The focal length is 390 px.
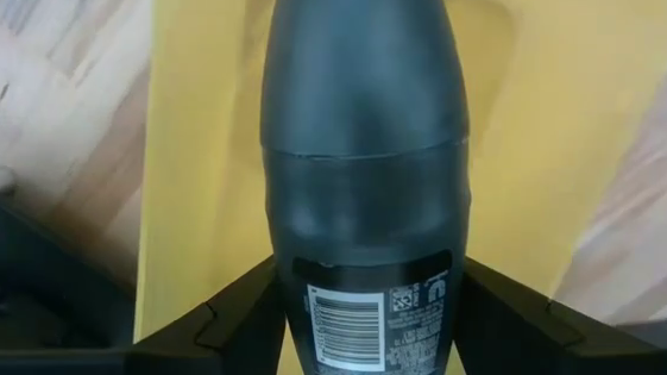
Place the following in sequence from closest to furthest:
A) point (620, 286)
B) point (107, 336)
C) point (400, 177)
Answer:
point (400, 177)
point (107, 336)
point (620, 286)

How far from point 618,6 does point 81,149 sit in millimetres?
234

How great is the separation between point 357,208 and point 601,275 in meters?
0.19

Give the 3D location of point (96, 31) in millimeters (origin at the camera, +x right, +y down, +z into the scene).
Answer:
(-95, -63, 154)

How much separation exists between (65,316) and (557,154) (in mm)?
235

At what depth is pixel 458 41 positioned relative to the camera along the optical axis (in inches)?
6.19

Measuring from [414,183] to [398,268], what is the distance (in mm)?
16

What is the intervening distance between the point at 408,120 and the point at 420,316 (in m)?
0.04

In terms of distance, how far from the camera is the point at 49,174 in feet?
0.57

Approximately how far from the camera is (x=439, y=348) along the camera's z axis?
0.09 m

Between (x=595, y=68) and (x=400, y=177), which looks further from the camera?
(x=595, y=68)

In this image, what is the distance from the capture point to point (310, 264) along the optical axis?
0.07m

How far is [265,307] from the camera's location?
0.254ft

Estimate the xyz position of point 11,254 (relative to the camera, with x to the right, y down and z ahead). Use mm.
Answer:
(-135, 28, 159)

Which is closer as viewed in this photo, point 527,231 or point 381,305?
point 381,305

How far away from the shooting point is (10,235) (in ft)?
0.52

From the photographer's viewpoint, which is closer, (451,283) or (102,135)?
(451,283)

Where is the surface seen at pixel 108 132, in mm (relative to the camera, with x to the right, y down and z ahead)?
(-98, -24, 167)

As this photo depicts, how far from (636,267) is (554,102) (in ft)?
0.34

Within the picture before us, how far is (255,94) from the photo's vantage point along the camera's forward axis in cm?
15.4

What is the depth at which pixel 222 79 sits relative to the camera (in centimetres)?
15.0

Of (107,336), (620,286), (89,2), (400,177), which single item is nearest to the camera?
(400,177)

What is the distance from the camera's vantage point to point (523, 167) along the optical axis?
18.0 cm
